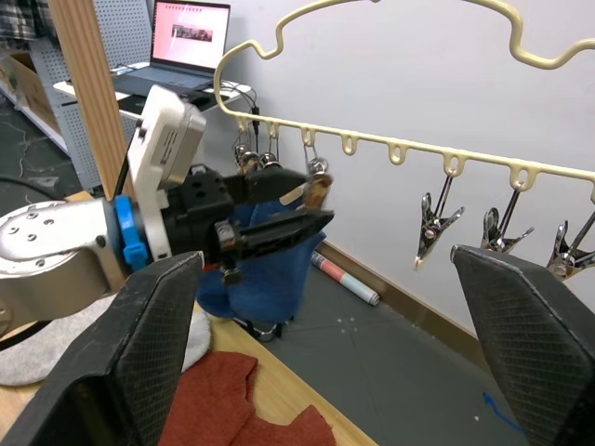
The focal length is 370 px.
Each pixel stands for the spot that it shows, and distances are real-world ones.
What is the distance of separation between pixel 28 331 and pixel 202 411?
198 mm

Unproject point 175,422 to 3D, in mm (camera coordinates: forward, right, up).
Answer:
(336, -115, -188)

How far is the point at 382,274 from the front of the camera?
1266 mm

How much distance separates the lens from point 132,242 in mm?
194

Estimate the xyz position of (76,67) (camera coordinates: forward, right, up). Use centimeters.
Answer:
(45.2, -28.0, 19.5)

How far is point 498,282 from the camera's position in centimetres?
8.4

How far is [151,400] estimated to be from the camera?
0.069m

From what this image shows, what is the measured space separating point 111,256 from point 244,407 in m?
0.231

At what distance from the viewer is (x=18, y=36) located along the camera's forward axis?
4.105 feet

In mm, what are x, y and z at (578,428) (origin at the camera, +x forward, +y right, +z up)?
(63, 49, -37)

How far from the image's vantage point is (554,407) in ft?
0.216

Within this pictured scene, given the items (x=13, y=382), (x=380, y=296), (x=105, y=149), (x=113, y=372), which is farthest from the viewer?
(x=380, y=296)

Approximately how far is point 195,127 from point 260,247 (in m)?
0.086

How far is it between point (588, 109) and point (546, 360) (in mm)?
851

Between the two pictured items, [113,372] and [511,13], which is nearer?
[113,372]

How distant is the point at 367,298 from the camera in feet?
4.172

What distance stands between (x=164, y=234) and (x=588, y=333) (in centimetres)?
18.6

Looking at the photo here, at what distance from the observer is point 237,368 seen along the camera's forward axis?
38.2 centimetres

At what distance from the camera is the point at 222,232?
21.3cm

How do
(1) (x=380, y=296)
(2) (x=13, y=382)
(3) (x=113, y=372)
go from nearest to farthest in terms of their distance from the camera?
(3) (x=113, y=372)
(2) (x=13, y=382)
(1) (x=380, y=296)

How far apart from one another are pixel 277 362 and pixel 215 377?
0.218ft

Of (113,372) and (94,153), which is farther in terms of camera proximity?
(94,153)
